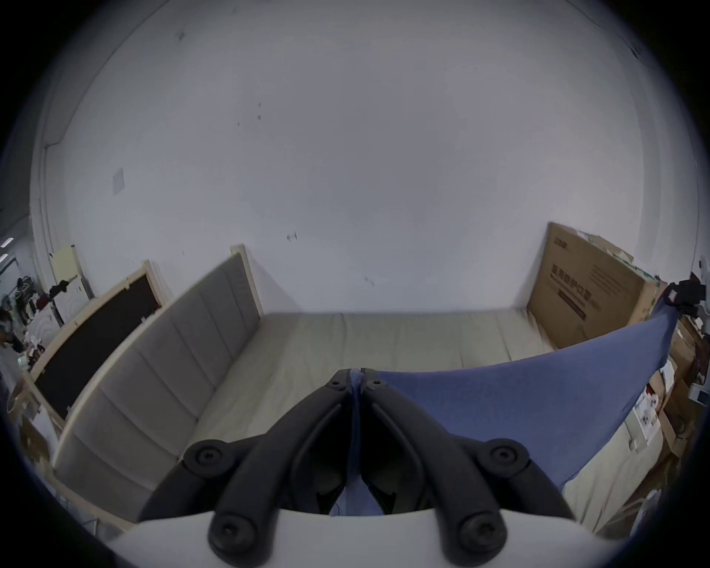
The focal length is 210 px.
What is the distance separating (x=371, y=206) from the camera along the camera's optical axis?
0.802m

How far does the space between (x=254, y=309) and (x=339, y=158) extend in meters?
0.798

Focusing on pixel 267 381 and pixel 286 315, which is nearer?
pixel 267 381

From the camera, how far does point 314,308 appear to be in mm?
1059

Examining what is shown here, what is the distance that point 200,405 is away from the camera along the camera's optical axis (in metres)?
0.526

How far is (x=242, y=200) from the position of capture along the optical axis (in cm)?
81.2

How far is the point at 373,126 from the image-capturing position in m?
0.644

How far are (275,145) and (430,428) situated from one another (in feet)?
3.127

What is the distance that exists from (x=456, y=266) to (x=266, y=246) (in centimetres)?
88.7

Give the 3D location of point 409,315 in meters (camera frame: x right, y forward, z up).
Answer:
(0.258, 0.980, -0.148)

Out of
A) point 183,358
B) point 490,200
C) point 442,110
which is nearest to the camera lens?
point 183,358

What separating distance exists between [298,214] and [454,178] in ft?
2.164

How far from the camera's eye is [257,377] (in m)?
0.690

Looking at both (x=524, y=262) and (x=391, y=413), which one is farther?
(x=524, y=262)

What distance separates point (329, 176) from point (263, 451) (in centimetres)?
85.7

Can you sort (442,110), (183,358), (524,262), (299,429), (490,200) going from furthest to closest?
(524,262)
(490,200)
(442,110)
(183,358)
(299,429)

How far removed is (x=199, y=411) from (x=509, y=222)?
1.467 m

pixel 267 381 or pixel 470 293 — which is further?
pixel 470 293

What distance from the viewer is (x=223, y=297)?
748mm

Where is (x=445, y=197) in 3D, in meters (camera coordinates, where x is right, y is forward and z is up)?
(0.363, 0.756, 0.356)

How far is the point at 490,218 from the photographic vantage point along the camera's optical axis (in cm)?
77.1

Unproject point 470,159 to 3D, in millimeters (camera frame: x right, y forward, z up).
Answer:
(461, 664, 505)

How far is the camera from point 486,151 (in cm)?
63.5
